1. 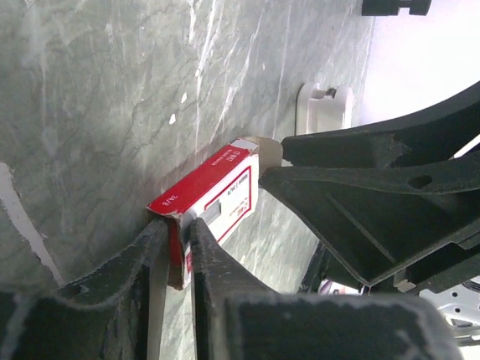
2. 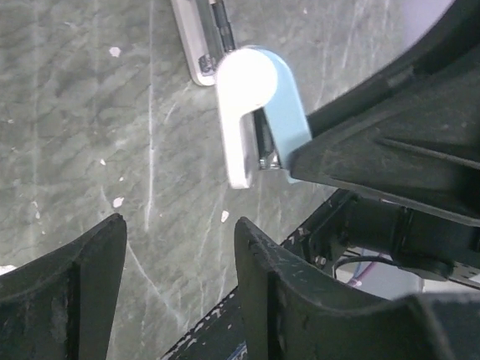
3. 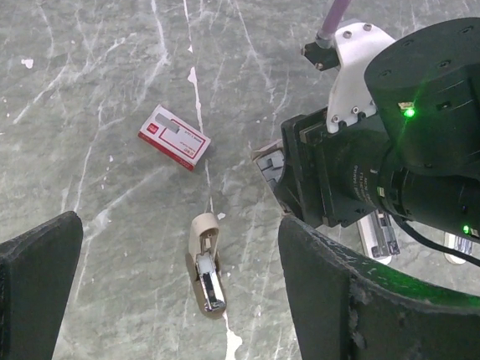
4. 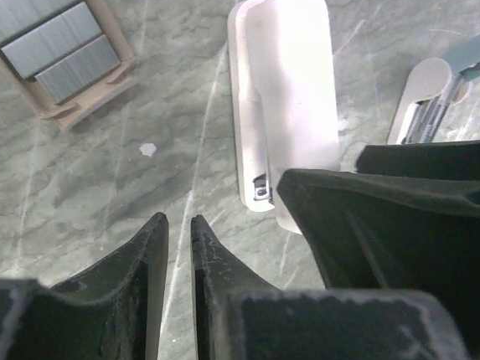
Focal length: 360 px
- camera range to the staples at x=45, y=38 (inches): 4.8
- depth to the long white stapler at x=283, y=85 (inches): 5.8
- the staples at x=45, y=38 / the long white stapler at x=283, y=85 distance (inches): 3.6
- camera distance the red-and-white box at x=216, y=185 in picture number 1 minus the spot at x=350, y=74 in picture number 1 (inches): -12.7
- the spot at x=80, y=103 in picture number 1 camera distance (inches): 3.8
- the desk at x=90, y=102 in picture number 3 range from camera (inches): 14.4
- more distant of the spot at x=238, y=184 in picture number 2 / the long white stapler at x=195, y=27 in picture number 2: long white stapler at x=195, y=27 in picture number 2
